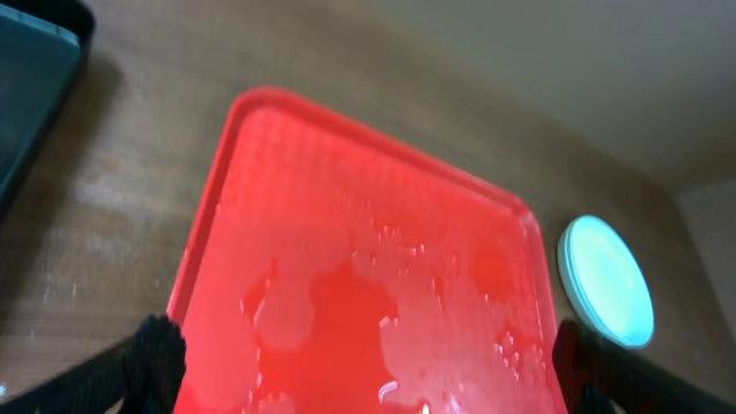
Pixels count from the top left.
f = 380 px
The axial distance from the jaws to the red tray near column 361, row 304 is 18.5 cm.
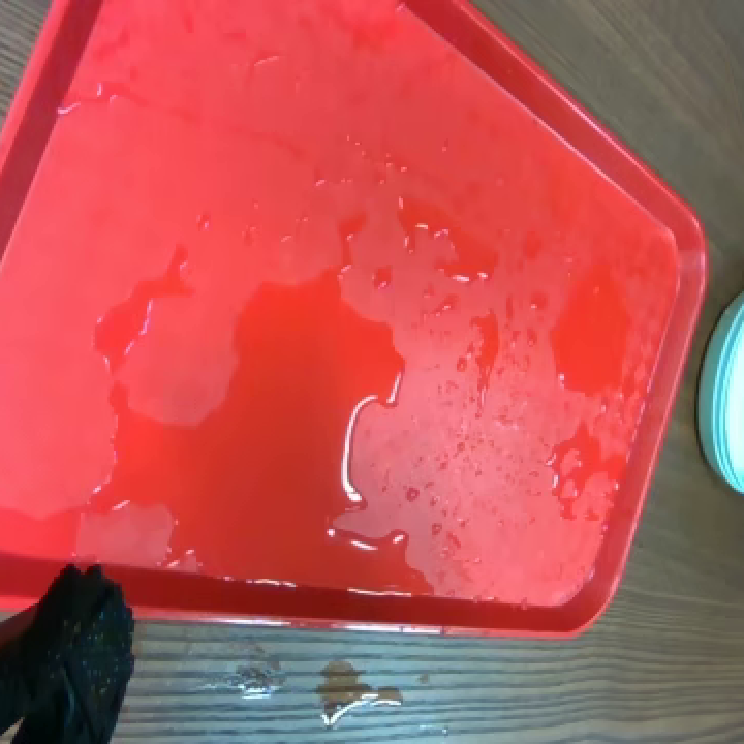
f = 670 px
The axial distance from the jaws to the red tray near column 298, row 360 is 20.2 cm.
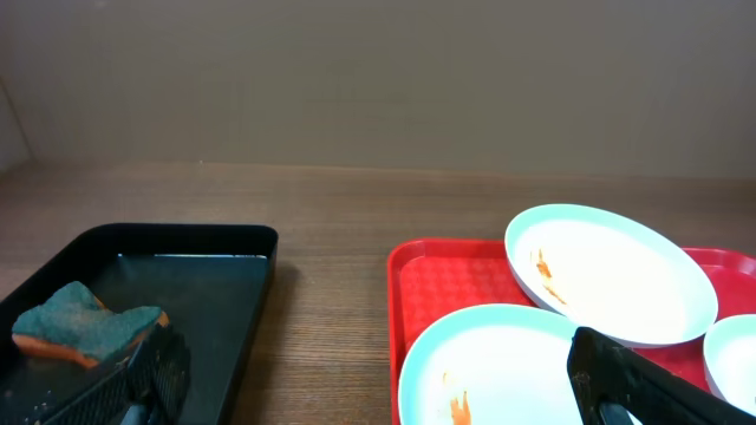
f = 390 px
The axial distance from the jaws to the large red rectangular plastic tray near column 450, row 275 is 24.9 cm.
